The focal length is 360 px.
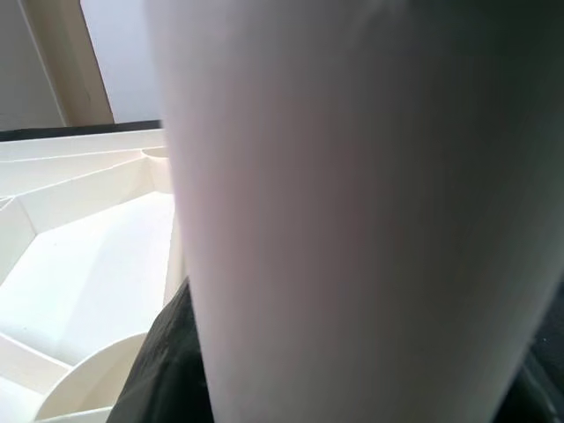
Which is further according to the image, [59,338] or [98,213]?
[98,213]

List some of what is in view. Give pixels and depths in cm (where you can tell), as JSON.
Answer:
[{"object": "tabletop", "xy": [79, 228]}, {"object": "leg", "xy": [352, 221], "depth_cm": 4.8}]

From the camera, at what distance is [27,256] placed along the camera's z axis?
0.245 m

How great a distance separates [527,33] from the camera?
39 millimetres

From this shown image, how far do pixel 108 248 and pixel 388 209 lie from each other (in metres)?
0.247

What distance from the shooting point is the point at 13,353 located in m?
0.164

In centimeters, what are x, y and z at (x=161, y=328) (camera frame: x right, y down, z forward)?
(-2.2, 2.3, 6.6)

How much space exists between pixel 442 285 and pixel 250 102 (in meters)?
0.037

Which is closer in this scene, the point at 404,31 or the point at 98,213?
the point at 404,31

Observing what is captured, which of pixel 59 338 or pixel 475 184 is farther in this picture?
pixel 59 338

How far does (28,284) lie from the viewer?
0.711 feet

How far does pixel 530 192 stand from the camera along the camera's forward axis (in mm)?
50

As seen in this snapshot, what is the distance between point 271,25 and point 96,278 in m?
0.220

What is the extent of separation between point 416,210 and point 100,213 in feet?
0.998

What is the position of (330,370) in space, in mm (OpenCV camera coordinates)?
(8, 27, 57)

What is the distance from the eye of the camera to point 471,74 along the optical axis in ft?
0.133

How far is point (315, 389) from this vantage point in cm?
6.0

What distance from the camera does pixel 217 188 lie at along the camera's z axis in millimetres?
55
